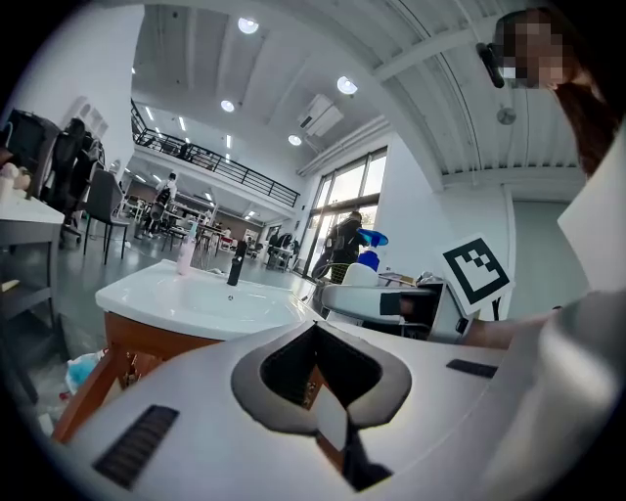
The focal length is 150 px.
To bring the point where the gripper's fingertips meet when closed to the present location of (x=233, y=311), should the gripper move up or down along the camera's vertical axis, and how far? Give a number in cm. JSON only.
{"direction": "down", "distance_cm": 17.4}

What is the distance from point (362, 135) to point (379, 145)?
572 millimetres

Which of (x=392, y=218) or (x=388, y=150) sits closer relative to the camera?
(x=392, y=218)

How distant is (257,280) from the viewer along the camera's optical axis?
267.0 centimetres

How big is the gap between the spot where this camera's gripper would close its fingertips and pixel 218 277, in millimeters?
601

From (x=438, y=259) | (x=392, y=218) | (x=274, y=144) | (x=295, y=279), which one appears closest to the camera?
(x=438, y=259)

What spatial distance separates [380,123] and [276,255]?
5.112m

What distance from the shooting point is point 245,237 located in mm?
7675

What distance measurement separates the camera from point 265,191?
6.123 meters

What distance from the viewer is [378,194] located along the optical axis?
335.4 centimetres

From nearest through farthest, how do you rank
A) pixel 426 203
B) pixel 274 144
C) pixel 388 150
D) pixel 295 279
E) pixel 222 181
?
pixel 426 203
pixel 388 150
pixel 295 279
pixel 222 181
pixel 274 144

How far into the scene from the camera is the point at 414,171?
237.8 centimetres

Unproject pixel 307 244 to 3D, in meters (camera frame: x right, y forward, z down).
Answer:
(-0.247, 5.497, -0.162)

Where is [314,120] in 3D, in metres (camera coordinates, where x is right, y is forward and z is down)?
(0.007, 4.007, -4.228)

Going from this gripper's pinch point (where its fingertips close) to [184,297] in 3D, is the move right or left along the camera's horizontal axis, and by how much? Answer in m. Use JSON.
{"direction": "left", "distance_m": 0.425}

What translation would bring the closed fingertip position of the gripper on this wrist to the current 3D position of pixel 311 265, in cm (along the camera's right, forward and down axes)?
(-9.9, 483.6, 52.6)

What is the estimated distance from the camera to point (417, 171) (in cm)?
232.5

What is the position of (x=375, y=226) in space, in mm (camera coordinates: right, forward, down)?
(1239, 2878, -448)

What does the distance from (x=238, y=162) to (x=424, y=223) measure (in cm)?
714.7

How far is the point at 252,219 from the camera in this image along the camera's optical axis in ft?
25.801

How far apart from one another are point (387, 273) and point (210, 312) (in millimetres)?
2010

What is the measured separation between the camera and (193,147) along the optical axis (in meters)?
4.442

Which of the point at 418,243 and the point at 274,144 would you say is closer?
the point at 418,243

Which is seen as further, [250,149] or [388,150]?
[250,149]

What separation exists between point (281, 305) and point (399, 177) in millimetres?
3298

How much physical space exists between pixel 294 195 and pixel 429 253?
20.334ft

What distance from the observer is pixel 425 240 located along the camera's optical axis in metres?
1.991
